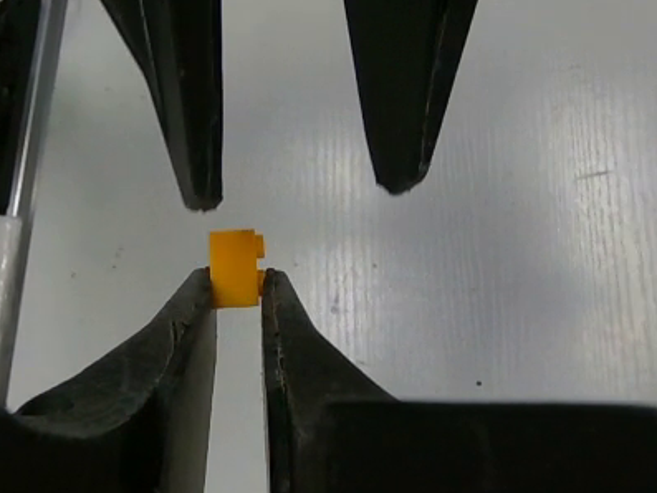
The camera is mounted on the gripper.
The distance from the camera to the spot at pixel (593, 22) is 367 millimeters.
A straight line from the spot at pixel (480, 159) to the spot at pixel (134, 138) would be 243 millimeters long.
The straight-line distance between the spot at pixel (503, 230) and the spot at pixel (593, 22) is 128 millimeters.
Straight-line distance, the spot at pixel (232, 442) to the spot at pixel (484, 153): 218 millimeters.
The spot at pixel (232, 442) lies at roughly 377 millimeters from the camera.
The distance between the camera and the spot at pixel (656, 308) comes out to 325 millimeters.
